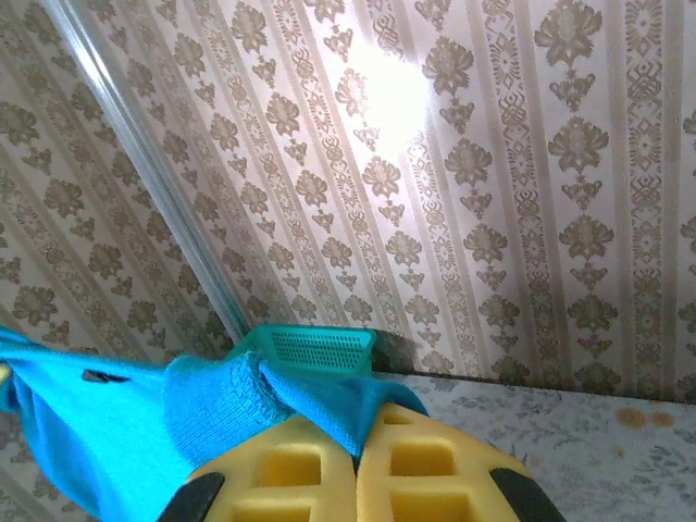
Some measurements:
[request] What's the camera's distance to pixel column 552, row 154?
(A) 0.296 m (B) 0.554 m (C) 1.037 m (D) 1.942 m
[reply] (B)
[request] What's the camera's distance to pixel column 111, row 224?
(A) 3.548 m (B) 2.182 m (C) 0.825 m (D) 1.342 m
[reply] (C)
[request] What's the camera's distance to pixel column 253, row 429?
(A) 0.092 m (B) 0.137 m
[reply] (A)
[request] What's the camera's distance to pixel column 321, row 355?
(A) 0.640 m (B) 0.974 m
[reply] (B)
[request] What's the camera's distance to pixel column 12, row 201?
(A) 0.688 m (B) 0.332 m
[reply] (A)
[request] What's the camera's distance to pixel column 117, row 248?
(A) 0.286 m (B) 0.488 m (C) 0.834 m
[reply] (C)
